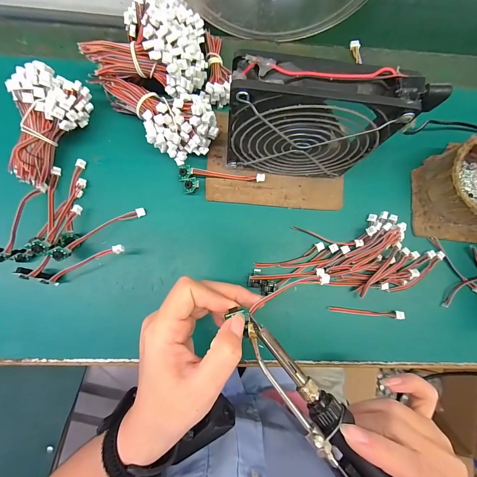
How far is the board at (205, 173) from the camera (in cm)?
26.5
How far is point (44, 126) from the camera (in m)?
0.222
